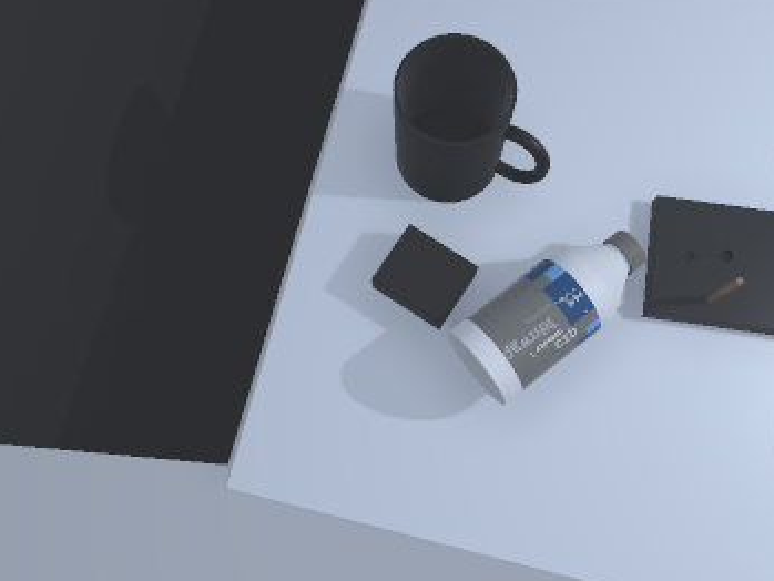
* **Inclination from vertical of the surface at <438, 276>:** 90 deg
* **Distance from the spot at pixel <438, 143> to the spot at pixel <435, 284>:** 0.11 metres
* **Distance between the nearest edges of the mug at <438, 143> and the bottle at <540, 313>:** 0.05 metres
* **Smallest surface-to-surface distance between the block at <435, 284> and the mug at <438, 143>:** 0.03 metres
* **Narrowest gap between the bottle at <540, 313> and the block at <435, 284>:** 0.01 metres
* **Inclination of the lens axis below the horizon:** 76 deg
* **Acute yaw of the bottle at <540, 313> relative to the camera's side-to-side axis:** 37 deg
